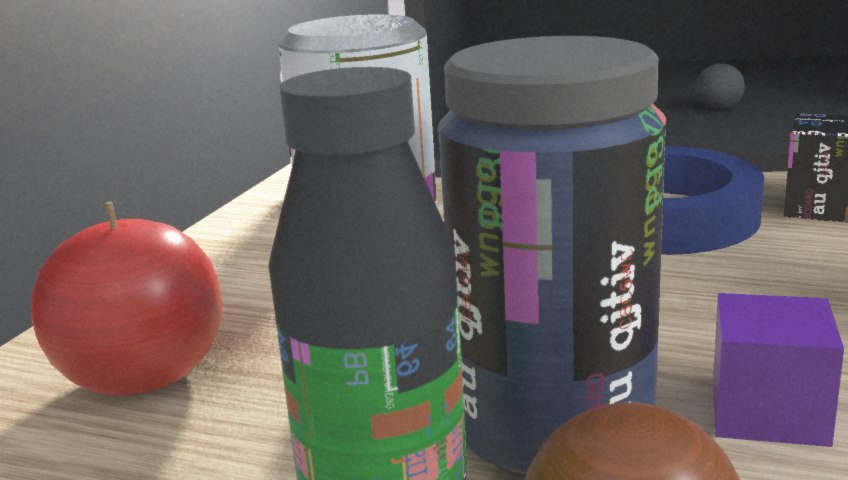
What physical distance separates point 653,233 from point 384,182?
0.102 metres

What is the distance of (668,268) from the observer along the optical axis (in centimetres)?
44.5

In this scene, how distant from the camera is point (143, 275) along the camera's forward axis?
336 mm

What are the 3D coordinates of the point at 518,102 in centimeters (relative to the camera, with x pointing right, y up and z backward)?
(2.5, 3.7, -25.2)

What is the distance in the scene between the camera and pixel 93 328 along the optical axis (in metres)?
0.331

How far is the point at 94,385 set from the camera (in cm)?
34.6

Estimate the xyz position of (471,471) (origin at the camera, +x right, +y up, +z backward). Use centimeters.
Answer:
(1.6, -7.6, -30.7)

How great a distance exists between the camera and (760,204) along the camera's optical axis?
478 mm

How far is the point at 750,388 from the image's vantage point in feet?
1.005

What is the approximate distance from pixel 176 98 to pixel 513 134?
0.691 m

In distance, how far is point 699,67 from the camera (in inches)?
31.14

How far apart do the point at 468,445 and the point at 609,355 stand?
61 millimetres

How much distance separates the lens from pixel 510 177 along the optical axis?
25.8 cm

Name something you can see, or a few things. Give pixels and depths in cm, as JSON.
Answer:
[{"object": "cube", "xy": [776, 369], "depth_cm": 30.1}, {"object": "bottle", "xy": [365, 288], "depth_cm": 20.8}]

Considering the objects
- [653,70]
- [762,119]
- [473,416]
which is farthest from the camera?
[762,119]

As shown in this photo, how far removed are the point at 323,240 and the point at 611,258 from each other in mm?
95

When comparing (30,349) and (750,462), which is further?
(30,349)

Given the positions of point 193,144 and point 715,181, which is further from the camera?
point 193,144
